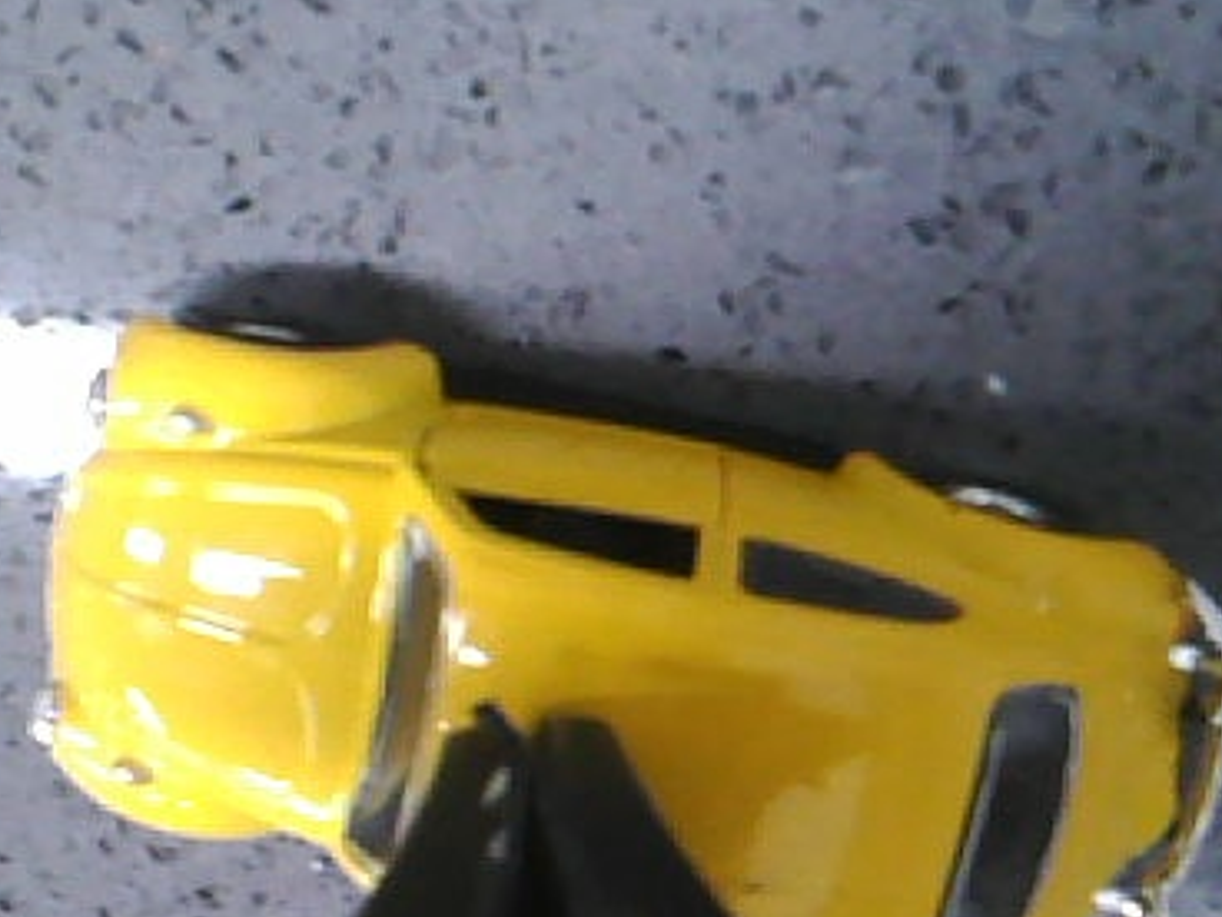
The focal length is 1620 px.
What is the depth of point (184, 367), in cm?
13.0
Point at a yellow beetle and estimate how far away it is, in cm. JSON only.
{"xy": [924, 722], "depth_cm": 12.3}
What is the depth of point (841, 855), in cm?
12.2
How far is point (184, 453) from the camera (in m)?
0.129
